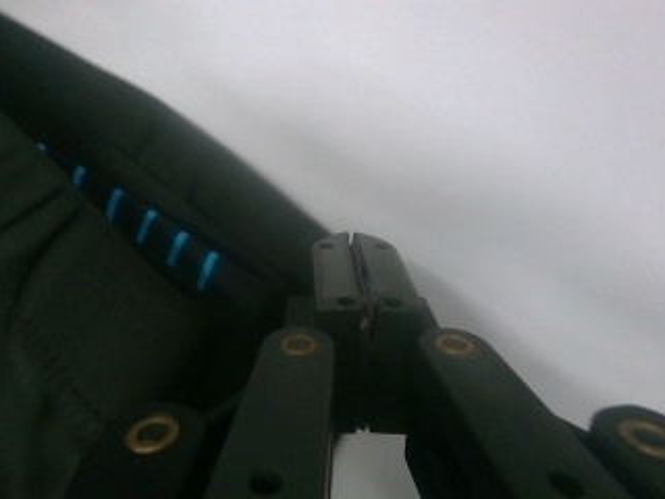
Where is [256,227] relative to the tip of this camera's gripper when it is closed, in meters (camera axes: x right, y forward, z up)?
(-0.023, 0.013, 0.013)

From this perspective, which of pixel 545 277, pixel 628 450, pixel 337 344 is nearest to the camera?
pixel 628 450

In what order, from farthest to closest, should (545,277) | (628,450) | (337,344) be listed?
(545,277) → (337,344) → (628,450)

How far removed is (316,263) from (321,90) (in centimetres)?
6.9

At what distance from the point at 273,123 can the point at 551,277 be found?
0.089 m

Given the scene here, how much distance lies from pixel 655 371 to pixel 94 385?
0.462ft

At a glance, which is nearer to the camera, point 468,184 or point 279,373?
point 279,373

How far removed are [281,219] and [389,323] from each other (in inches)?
2.24

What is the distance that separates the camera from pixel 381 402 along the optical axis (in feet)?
0.264

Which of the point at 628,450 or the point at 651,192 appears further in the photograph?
the point at 651,192

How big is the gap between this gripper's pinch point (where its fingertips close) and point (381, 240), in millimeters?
19

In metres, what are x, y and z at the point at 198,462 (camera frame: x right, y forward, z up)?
(-0.016, 0.053, -0.026)

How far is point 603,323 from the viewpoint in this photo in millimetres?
118

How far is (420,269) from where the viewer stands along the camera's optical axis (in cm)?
12.2

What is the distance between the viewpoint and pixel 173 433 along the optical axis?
5.5cm

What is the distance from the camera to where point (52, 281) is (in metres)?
0.129

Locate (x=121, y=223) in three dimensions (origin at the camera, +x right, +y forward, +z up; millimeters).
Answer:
(-68, 142, 8)

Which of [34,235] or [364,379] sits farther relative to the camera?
[34,235]

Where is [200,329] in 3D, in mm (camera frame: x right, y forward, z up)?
(-37, 125, -22)

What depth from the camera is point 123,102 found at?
145 mm

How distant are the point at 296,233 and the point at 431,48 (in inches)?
2.97

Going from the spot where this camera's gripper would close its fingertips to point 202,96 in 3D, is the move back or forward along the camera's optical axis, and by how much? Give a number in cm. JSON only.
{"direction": "forward", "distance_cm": 2.9}

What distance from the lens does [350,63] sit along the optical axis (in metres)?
0.143

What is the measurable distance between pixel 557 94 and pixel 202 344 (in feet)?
0.423

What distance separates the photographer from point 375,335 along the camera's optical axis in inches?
3.09

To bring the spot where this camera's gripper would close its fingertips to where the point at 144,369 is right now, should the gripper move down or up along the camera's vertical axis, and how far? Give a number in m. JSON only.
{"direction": "down", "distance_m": 0.025}

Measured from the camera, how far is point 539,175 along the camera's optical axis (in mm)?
132
